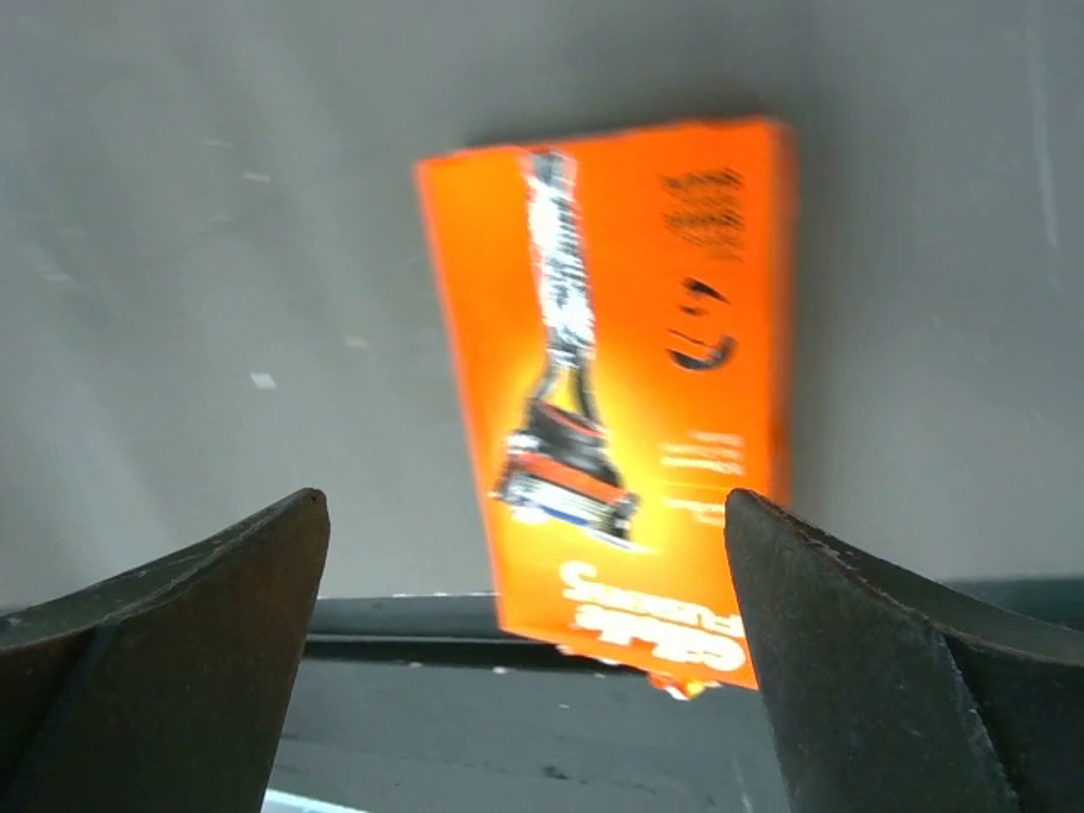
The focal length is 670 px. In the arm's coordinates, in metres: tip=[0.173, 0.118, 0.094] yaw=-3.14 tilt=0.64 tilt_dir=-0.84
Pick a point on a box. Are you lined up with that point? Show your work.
Box: pixel (615, 266)
Spot straight below the gripper: (619, 406)
Error right in the picture: about -0.003 m
Error up in the picture: about 0.042 m
Picture right, in the arm's axes = (cos(yaw), sin(yaw)) = (cos(-3.14), sin(-3.14)) = (-1.000, -0.002)
Picture up, in the arm's axes = (-sin(yaw), cos(yaw)) = (0.002, -1.000)
Move = error right * picture right + error up * picture up = -0.003 * (-1.000, -0.002) + 0.042 * (0.002, -1.000) = (0.003, -0.042) m
New position = tip + move = (0.173, 0.118) + (0.003, -0.042) = (0.176, 0.076) m
Distance to move = sqrt(0.003^2 + (-0.042)^2) = 0.042 m
Lined up (within 0.02 m)? 0.042 >= 0.02, so no
